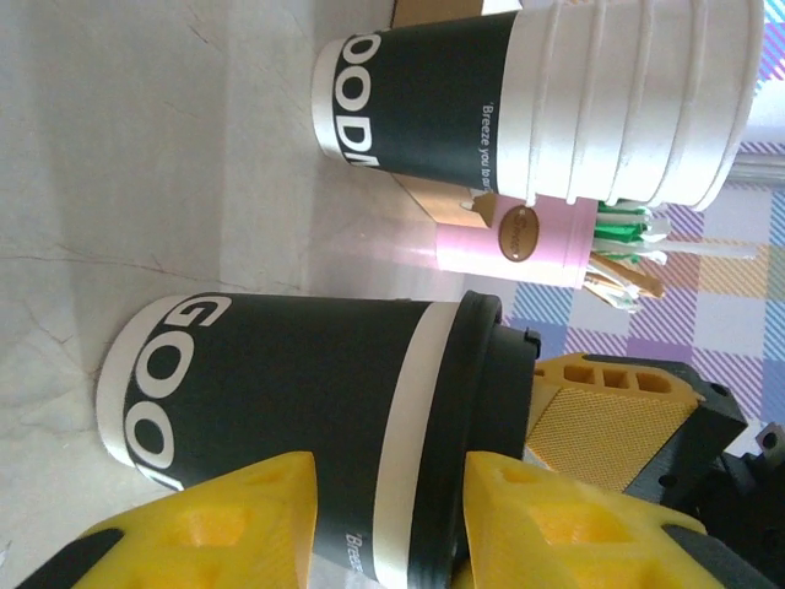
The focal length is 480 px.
Query: For the dark paper cup at (218, 383) to be kept by the crop, which half of the frame should be trimmed off, left or right?
Result: Right.
Query: If the arm on the image's left takes whichever of the two is further left, which does it take, the pink cup at (537, 244) or the dark paper cup at (218, 383)?
Result: The dark paper cup.
Query: If you slide a sheet of paper down over the printed photo from its top edge, which of the dark paper cup at (218, 383) or the pink cup at (537, 244) gets hidden first?
Result: The pink cup.
Query: Towing the pink cup at (537, 244) and the dark paper cup at (218, 383) away from the lens together, is the pink cup at (537, 244) the trailing one?
Result: No.
